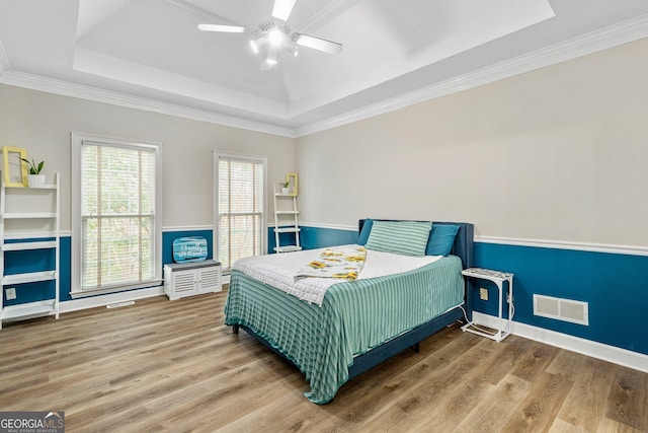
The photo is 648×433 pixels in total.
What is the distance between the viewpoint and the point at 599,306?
8.51 ft

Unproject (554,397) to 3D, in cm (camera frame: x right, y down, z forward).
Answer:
(157, 123, 207)

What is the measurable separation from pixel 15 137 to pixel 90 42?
1333 mm

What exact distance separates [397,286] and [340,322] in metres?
0.66

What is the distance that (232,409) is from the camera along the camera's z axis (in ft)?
6.36

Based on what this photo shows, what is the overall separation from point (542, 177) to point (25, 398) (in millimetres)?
4441

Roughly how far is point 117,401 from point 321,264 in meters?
1.71

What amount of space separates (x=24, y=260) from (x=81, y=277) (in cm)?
56

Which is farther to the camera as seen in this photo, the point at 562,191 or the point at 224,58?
the point at 224,58

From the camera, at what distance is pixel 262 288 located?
2.62 meters

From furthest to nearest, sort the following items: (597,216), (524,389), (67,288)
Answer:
(67,288) > (597,216) > (524,389)

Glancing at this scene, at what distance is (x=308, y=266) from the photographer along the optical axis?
265 centimetres

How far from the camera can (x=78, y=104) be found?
3670mm

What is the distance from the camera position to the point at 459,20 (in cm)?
283

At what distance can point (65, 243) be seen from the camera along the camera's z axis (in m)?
3.63

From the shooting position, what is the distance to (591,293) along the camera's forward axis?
263 centimetres

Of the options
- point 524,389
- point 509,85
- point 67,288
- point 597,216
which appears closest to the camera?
point 524,389

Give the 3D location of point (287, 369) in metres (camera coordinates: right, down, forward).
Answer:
(-0.29, 1.22, 2.41)

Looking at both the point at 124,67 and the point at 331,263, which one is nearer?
the point at 331,263

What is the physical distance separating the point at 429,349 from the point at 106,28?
4.56 meters

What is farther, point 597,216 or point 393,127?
point 393,127

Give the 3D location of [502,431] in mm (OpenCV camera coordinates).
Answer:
(1032, 1239, 1753)

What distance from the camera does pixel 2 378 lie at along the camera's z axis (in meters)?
2.25
